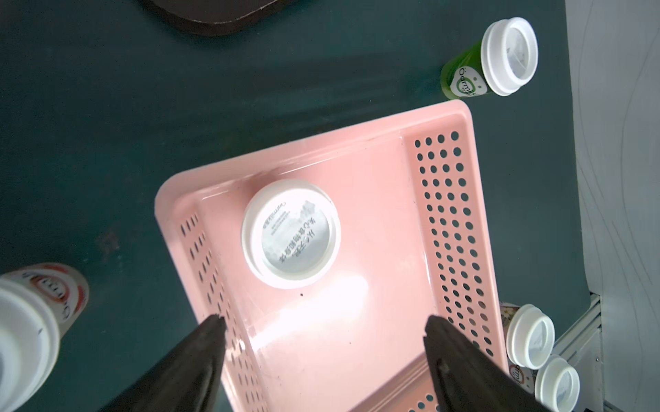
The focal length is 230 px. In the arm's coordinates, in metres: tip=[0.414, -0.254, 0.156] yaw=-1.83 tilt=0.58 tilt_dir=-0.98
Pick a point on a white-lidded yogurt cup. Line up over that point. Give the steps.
White-lidded yogurt cup: pixel (292, 229)
Where the gripper would land: (289, 277)
Gap right in the picture: about 0.004 m
Gap up in the picture: about 0.029 m
Picture right, in the arm's axes = (cos(yaw), sin(yaw)) = (cos(-1.83), sin(-1.83)) = (-0.256, -0.967)
Picture up, in the arm's axes = (-sin(yaw), cos(yaw)) = (0.967, -0.256)
Move = gap right * picture right + gap up * picture up = 0.004 * (-0.256, -0.967) + 0.029 * (0.967, -0.256) = (0.027, -0.011) m
Goal = tip + move = (0.414, -0.254) + (0.027, -0.011) = (0.441, -0.265) m
Length of the move = sqrt(0.027^2 + (-0.011)^2) = 0.029 m
Already lined up (within 0.02 m)? 0.029 >= 0.02, so no
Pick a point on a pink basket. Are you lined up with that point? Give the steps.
Pink basket: pixel (326, 345)
Where the gripper would land: (289, 277)
Gap right in the picture: about 0.061 m
Gap up in the picture: about -0.107 m
Picture right, in the arm's axes = (cos(yaw), sin(yaw)) = (cos(-1.83), sin(-1.83)) = (-0.256, -0.967)
Picture up, in the arm's axes = (-sin(yaw), cos(yaw)) = (0.967, -0.256)
Move = gap right * picture right + gap up * picture up = 0.061 * (-0.256, -0.967) + (-0.107) * (0.967, -0.256) = (-0.119, -0.032) m
Goal = tip + move = (0.414, -0.254) + (-0.119, -0.032) = (0.295, -0.286) m
Length of the move = sqrt((-0.119)^2 + (-0.032)^2) = 0.123 m
Lined up (within 0.02 m)? 0.123 >= 0.02, so no
